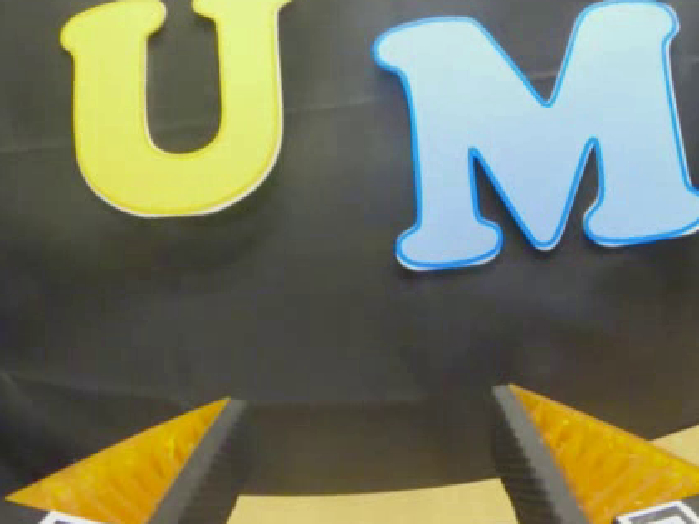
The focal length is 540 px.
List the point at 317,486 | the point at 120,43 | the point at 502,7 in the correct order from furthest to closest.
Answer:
the point at 317,486 → the point at 120,43 → the point at 502,7

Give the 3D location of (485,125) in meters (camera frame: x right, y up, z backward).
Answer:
(0.171, 0.189, -0.623)

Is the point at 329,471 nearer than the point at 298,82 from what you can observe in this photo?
No

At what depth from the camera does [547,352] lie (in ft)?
2.252

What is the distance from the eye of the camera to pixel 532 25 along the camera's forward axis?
59.6 cm

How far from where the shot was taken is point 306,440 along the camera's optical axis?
73.5 cm

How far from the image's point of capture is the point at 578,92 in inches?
23.47

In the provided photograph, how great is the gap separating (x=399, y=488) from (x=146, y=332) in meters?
0.457

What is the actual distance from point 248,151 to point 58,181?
1.015 ft

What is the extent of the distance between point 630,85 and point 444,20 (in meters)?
0.266

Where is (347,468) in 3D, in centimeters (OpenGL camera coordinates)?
(-0.4, -35.5, -74.3)

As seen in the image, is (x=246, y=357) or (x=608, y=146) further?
(x=246, y=357)

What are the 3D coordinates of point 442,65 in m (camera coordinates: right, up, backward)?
(0.119, 0.279, -0.618)

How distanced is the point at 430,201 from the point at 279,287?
23.6 centimetres

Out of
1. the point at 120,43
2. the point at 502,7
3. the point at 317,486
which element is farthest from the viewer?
the point at 317,486

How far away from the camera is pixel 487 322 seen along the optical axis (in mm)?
680

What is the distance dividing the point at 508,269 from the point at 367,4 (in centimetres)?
44.4

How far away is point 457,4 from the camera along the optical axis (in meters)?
0.607

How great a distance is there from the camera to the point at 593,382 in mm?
698

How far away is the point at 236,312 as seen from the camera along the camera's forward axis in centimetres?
71.6

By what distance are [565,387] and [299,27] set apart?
684 millimetres

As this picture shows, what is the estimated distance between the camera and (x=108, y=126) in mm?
692

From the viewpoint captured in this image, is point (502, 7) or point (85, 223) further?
point (85, 223)
